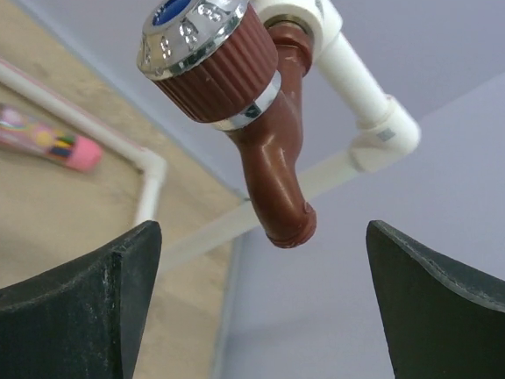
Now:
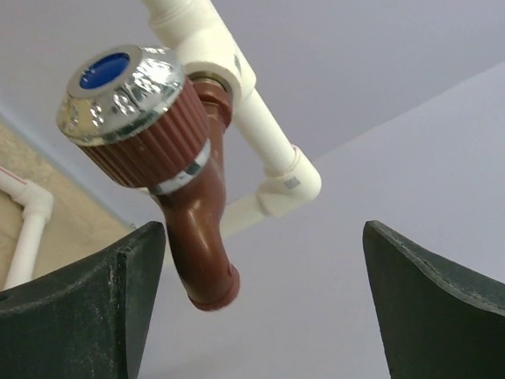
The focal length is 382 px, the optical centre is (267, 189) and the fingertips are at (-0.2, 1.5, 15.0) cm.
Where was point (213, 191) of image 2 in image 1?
[288, 128]
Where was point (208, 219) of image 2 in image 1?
[281, 155]
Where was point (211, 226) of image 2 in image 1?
[285, 162]
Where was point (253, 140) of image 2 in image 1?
[340, 88]
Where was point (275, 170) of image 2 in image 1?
[367, 122]
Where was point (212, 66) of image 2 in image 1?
[291, 7]
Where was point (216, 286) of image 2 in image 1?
[291, 223]
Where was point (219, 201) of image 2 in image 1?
[295, 139]
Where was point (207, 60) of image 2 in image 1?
[286, 2]
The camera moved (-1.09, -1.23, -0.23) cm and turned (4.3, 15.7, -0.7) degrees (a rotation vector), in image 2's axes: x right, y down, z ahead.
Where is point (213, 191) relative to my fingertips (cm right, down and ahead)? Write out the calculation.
Match in image 1: (288, 128)
Lens distortion: small
With the camera's turn undone = (288, 128) rotated by (-4.3, -15.7, 0.7) degrees = (183, 156)
Disparity in y = 156 − 191 = -35 px
Pixels from centre = 156 − 189 = -33 px
Depth = (focal length × move down − pixels from centre × move ahead) / disparity = (382 × (-1.23) − (-33) × (-0.23)) / (-35) = (-469.86 − 7.59) / (-35) = -477.45 / (-35) = 13.6 cm
Right of the camera = (x − centre x) × depth / focal length = (213 − 267) × 13.6 / 382 = -1.9 cm
Down from the camera = (y − centre y) × depth / focal length = (191 − 189) × 13.6 / 382 = 0.1 cm
From the fingertips = (right, down, depth) − fingertips = (-1.9, 0.1, 13.6) − (-0.2, 1.5, 15.0) = (-1.7, -1.4, -1.4) cm
Between the fingers? no
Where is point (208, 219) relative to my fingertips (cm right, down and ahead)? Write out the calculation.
Match in image 1: (281, 155)
Lens distortion: small
With the camera's turn undone = (281, 155) rotated by (-4.3, -15.7, 0.7) degrees = (175, 183)
Disparity in y = 183 − 219 = -36 px
Pixels from centre = 183 − 189 = -6 px
Depth = (focal length × move down − pixels from centre × move ahead) / disparity = (382 × (-1.23) − (-6) × (-0.23)) / (-36) = (-469.86 − 1.38) / (-36) = -471.24 / (-36) = 13.1 cm
Right of the camera = (x − centre x) × depth / focal length = (208 − 267) × 13.1 / 382 = -2.0 cm
Down from the camera = (y − centre y) × depth / focal length = (219 − 189) × 13.1 / 382 = 1.0 cm
From the fingertips = (right, down, depth) − fingertips = (-2.0, 1.0, 13.1) − (-0.2, 1.5, 15.0) = (-1.8, -0.5, -1.9) cm
Between the fingers? maybe
